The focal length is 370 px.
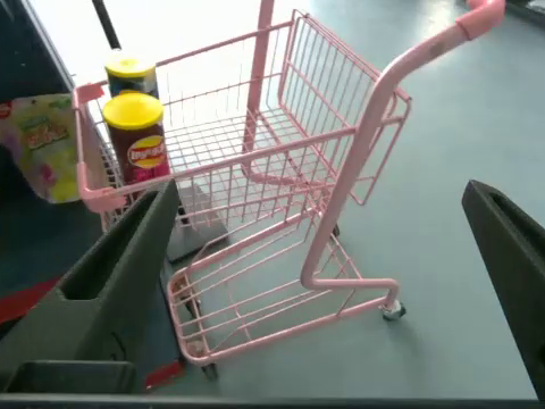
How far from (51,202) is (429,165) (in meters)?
1.334

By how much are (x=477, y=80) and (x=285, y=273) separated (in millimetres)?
1528

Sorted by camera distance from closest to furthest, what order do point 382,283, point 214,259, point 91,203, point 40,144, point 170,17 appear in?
point 91,203, point 40,144, point 382,283, point 214,259, point 170,17

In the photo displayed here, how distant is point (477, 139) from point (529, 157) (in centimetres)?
22.1

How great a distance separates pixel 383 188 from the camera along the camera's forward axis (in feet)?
4.701

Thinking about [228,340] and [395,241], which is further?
[395,241]

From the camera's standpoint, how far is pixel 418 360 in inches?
40.13

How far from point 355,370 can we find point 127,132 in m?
0.884

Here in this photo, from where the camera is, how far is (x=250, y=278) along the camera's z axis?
46.85 inches

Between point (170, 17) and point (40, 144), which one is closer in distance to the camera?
point (40, 144)

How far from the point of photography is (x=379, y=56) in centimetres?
216.1

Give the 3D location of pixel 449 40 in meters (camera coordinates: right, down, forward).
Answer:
(0.216, -0.201, 0.444)

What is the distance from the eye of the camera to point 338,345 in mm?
1058

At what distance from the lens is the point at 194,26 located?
7.982 feet

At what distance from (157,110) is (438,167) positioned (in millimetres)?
1336

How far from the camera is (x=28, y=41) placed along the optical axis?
642mm

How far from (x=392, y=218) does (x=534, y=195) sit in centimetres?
58.8

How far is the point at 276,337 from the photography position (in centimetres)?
94.3

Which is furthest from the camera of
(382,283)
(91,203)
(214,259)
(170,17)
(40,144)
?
(170,17)

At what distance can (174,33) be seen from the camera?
237.7 centimetres

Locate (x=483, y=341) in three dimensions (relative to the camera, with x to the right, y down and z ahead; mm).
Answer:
(609, 396, 1044)

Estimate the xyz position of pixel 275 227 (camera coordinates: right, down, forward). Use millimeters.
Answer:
(9, 76, 1203)

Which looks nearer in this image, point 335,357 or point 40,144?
point 40,144
